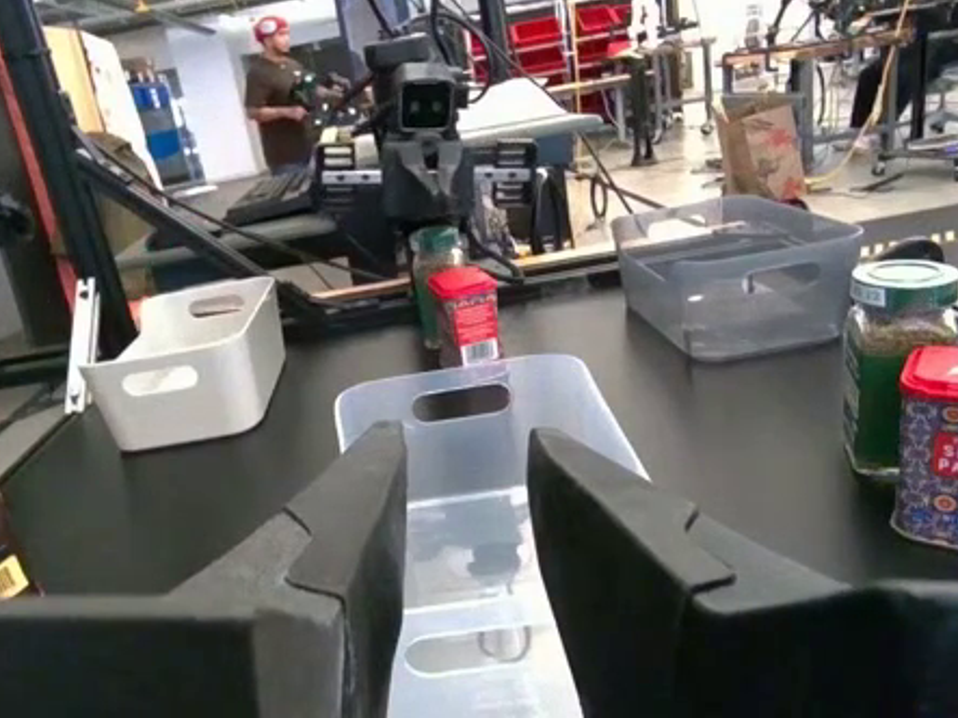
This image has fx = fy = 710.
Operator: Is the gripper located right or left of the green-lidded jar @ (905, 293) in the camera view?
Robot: Left.
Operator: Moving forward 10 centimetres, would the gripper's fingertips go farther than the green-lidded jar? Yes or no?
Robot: No.
